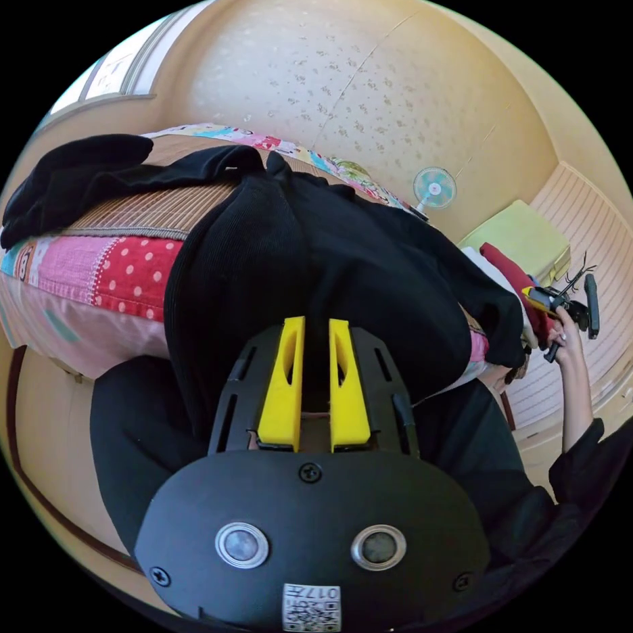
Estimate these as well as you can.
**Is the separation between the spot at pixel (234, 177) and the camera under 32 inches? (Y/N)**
Y

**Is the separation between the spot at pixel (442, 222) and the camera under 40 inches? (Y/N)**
N

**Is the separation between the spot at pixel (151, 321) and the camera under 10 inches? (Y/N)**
Y

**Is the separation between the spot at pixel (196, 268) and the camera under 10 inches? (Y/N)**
Y

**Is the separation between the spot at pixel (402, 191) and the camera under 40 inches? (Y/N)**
N

